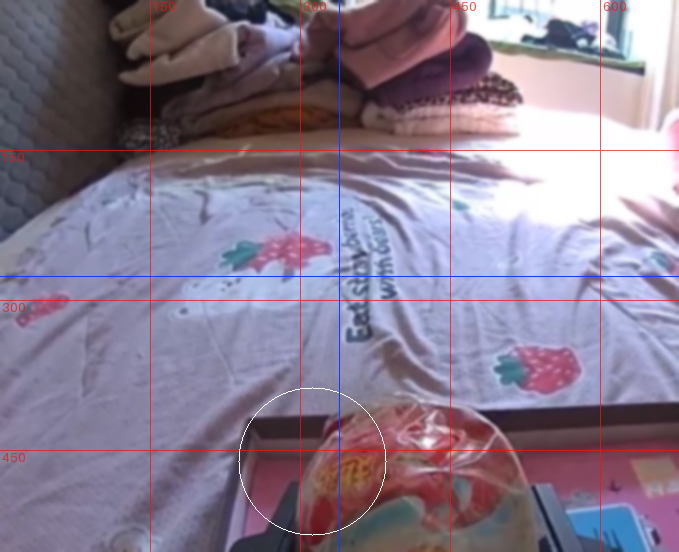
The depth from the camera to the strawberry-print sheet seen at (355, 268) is 48.7 cm.
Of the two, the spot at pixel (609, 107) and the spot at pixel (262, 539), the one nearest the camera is the spot at pixel (262, 539).
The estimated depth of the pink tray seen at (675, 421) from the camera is 26.4 cm.
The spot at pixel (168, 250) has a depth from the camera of 54.5 cm.
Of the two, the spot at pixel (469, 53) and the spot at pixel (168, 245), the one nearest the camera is the spot at pixel (168, 245).
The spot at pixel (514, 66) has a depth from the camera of 246.6 cm.
